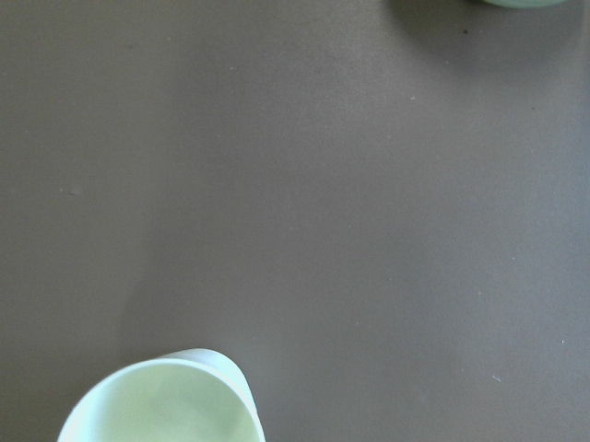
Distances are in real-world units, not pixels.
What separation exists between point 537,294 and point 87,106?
0.287 metres

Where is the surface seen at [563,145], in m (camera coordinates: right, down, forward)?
(0.166, -0.046, 0.264)

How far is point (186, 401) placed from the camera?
0.230 m

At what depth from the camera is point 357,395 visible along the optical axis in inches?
9.34

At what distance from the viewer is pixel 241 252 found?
24.4cm

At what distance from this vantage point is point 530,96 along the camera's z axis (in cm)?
26.7

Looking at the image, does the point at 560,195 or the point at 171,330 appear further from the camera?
the point at 560,195

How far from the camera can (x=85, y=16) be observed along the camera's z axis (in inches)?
10.17

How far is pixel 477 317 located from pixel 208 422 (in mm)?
162

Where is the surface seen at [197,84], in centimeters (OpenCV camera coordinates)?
(-5.9, -8.1, 25.6)

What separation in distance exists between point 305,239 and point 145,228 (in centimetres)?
9.2

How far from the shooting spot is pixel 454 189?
25.6 centimetres

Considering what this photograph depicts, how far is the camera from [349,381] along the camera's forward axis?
0.238m

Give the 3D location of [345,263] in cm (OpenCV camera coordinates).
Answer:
(2.8, 2.6, 24.7)

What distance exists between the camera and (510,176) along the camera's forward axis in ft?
0.850

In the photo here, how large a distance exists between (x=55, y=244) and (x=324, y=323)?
0.517 ft

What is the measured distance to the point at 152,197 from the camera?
0.246 metres

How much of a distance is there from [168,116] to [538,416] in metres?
0.275

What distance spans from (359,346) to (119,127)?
18.8cm

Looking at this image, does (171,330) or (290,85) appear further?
(290,85)

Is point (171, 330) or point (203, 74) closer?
point (171, 330)
